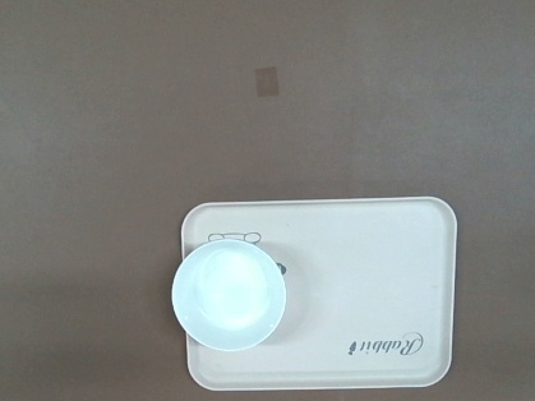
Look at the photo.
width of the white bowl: 11.9 cm
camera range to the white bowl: 55.5 cm
